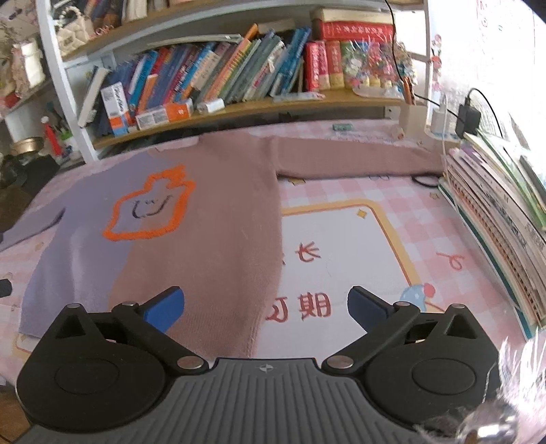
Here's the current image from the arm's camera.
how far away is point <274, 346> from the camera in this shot Its depth is about 0.194m.
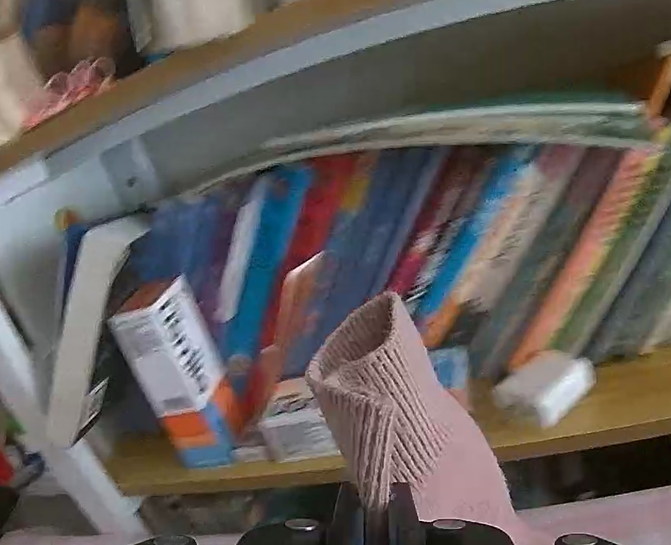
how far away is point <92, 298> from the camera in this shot Its depth is about 0.389m.
